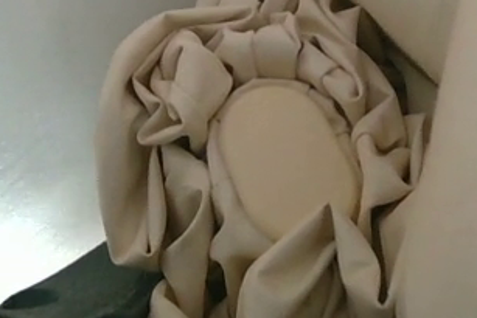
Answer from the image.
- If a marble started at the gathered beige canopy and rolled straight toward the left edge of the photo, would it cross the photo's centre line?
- Yes
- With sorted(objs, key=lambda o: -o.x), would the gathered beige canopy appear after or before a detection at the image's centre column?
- Before
